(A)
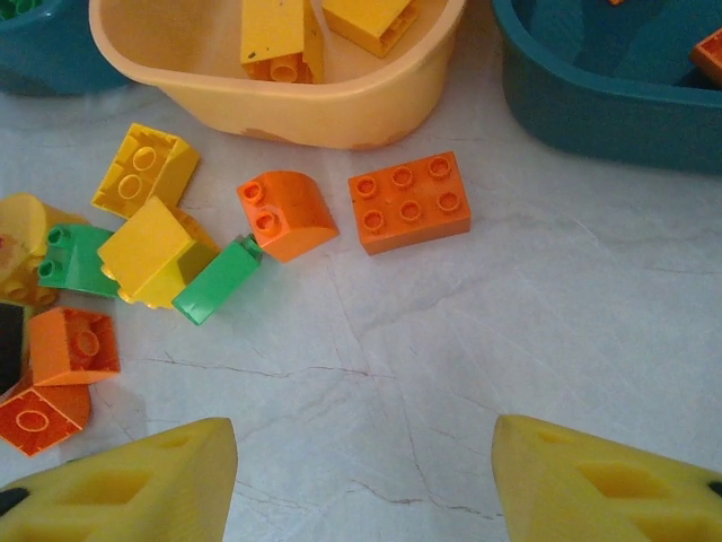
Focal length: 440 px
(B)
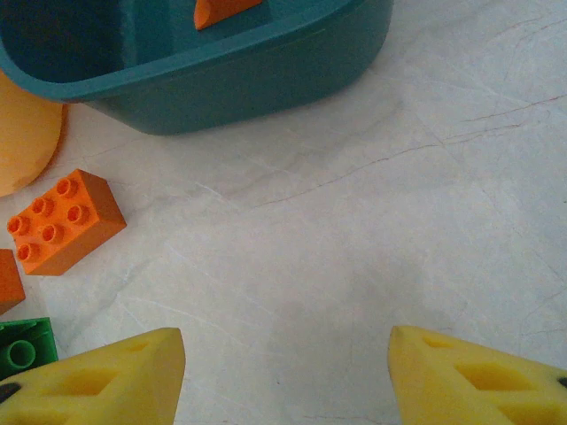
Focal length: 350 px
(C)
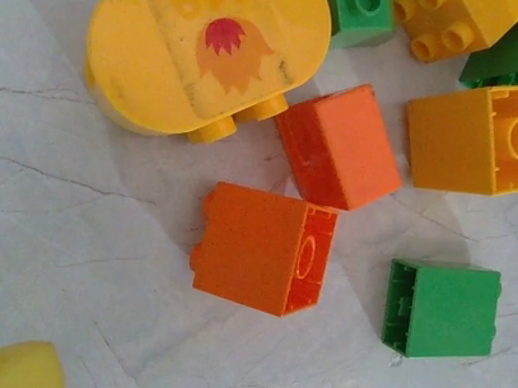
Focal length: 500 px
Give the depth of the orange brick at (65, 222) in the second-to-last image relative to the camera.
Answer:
16.5 centimeters
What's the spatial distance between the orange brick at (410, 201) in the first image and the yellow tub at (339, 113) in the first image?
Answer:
4.5 centimeters
